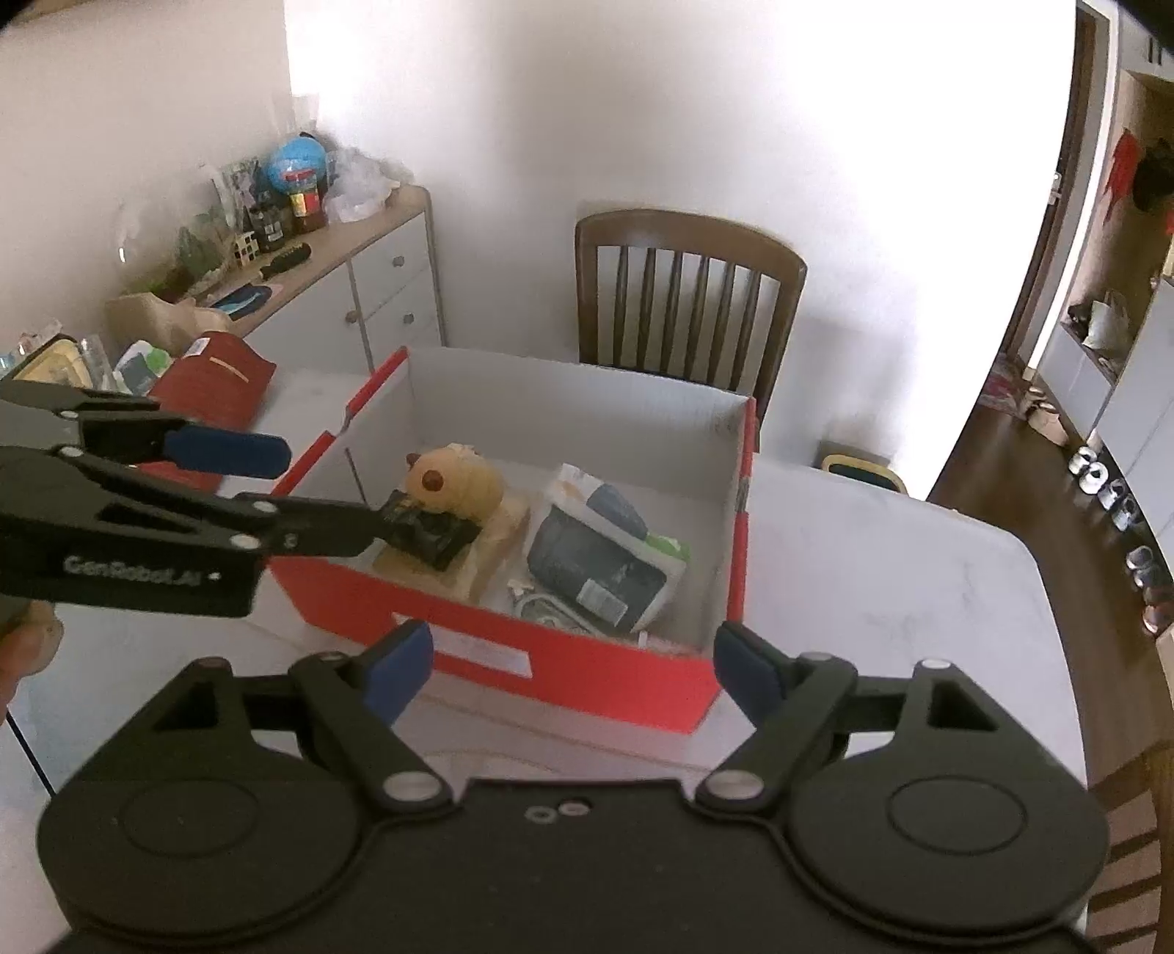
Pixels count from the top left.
Query: Set the gripper width for the round yellow plush located at <450, 478>: how wide is it? Round it.
Result: It's about 4 cm across.
Query: Which is more close to camera, the red box located at <674, 445> or the round yellow plush located at <450, 478>?
Result: That would be the round yellow plush.
Query: How far is the round yellow plush located at <450, 478> from the red box located at <674, 445>? Round it.
Result: Roughly 17 cm.
